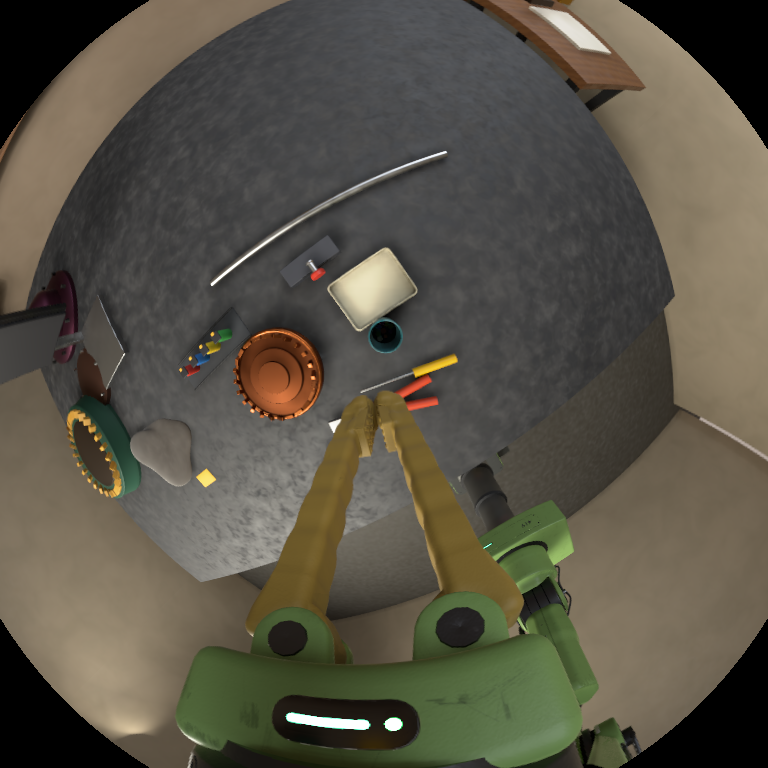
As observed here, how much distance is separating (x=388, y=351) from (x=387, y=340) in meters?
0.100

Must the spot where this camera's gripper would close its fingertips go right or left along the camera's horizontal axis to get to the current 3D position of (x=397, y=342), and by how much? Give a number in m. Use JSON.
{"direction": "right", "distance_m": 0.033}

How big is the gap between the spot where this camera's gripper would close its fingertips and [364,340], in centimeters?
48.8

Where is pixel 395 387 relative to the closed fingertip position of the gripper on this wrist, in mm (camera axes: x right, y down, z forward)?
(34, -10, 507)

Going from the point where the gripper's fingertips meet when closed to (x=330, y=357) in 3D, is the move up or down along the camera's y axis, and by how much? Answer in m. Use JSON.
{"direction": "up", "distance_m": 0.083}

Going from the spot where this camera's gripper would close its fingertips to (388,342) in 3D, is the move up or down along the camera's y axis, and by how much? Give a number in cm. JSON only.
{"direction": "up", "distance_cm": 11.7}

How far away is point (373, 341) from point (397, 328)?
0.197ft

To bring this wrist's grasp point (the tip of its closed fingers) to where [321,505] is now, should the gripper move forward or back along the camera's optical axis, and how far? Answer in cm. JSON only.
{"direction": "back", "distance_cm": 8.9}

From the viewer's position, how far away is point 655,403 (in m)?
1.673

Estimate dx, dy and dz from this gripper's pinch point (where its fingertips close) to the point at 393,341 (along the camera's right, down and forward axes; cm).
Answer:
(2.7, -11.6, 44.1)

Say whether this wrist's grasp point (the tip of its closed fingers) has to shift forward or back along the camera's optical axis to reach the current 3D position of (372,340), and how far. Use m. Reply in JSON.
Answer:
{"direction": "forward", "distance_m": 0.411}

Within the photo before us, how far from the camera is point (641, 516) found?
1.398 meters

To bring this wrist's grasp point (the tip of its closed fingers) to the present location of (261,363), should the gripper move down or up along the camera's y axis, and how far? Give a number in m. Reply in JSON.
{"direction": "up", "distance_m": 0.068}

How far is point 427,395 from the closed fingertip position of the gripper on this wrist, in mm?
529

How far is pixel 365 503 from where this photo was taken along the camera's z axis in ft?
2.583

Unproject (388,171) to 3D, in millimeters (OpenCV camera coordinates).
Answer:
(11, -500, 501)

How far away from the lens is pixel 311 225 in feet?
1.821

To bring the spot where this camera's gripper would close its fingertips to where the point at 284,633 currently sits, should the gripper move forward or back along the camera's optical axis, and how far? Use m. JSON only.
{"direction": "back", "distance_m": 0.136}

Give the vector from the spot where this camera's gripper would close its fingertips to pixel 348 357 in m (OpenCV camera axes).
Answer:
(-0.081, -0.083, 0.481)
